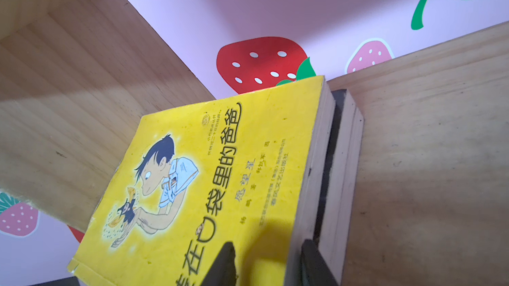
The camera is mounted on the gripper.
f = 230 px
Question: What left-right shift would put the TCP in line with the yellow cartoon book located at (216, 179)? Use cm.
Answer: Approximately 3.2 centimeters left.

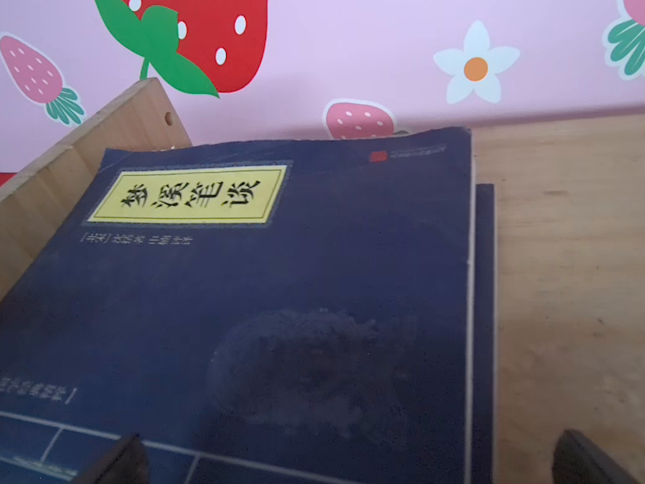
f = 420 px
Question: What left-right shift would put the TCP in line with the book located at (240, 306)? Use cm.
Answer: Approximately 3.9 centimeters left.

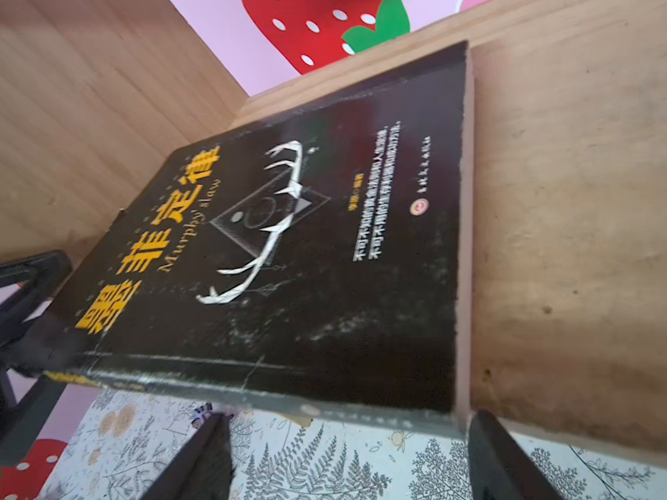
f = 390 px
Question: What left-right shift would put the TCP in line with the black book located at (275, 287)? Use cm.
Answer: Approximately 2.4 centimeters left.

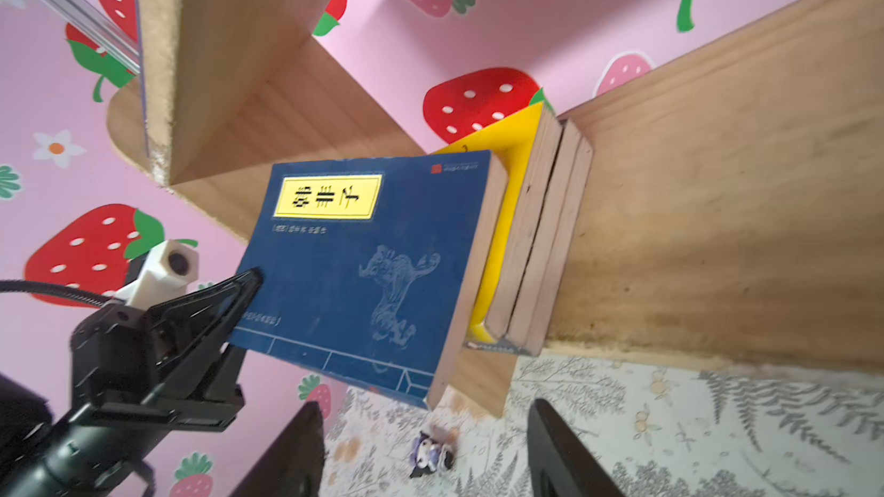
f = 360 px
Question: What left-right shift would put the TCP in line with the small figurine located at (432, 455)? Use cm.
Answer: Approximately 1.2 centimeters right.

